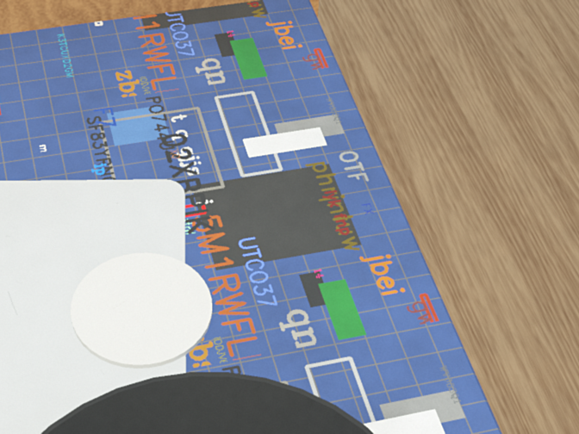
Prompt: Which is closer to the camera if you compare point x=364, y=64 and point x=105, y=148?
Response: Point x=105, y=148.

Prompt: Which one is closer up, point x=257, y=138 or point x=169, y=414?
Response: Point x=169, y=414.

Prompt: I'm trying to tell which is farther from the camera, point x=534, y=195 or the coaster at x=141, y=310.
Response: Point x=534, y=195.

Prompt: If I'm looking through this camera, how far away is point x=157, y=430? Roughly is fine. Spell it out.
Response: Sixty-eight centimetres.

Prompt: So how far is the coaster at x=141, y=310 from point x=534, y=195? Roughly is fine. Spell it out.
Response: One hundred twenty-four centimetres.

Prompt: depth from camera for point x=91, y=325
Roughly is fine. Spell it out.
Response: Seventy-five centimetres.

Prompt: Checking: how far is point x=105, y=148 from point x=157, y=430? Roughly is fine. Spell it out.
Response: Twenty-five centimetres.

